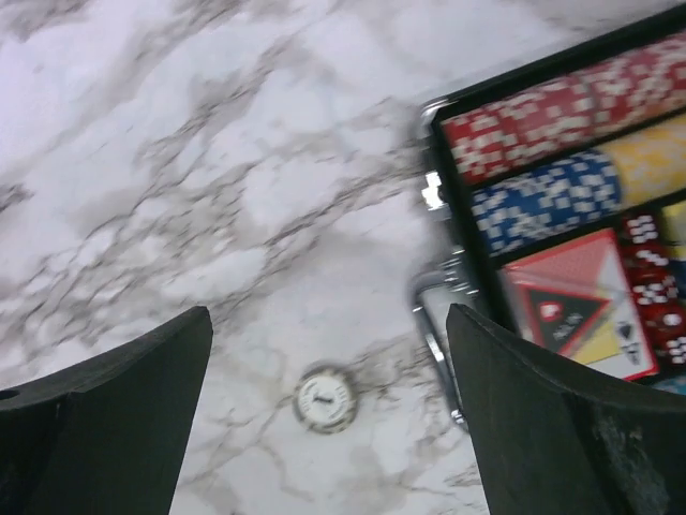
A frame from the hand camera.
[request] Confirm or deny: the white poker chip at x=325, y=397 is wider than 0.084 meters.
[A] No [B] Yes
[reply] [A]
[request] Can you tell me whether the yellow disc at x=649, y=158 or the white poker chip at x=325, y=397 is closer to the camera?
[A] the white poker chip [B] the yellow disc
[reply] [B]
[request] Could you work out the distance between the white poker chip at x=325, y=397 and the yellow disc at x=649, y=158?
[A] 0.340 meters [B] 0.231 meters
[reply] [B]
